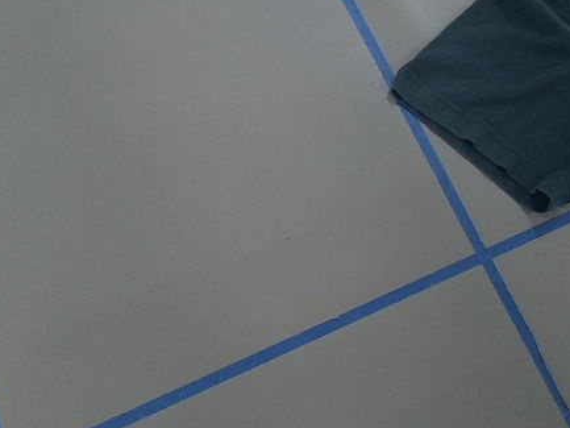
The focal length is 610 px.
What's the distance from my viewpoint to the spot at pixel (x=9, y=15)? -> 57.4 cm
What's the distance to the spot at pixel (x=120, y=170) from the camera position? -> 52.7 cm
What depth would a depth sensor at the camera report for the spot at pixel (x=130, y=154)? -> 53.1 cm
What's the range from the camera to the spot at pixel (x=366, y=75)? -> 55.0 cm
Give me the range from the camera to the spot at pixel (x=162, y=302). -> 49.4 cm
